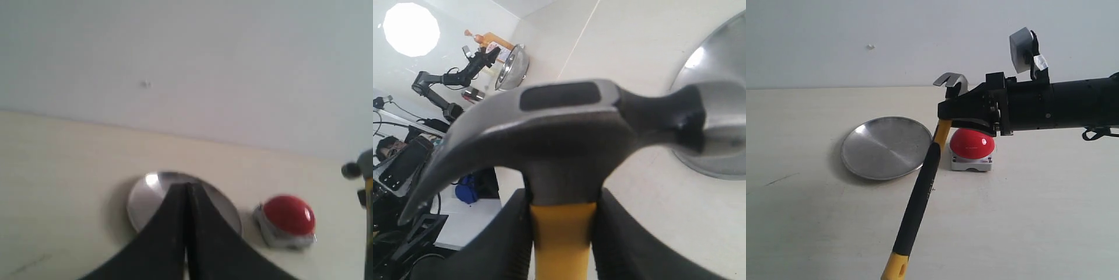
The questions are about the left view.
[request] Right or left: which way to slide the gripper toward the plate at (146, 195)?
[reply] left
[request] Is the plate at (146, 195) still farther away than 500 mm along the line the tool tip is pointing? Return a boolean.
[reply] false
